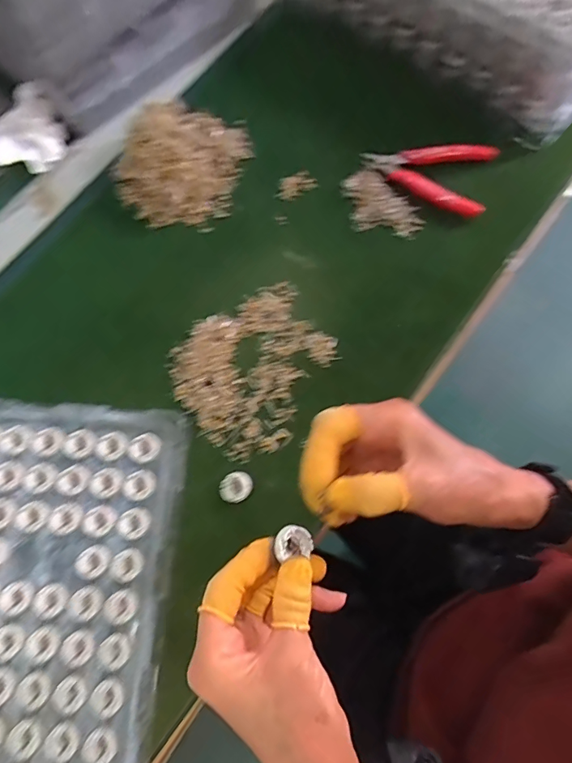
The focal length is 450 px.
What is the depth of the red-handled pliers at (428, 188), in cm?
44.4
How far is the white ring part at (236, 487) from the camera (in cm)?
37.4
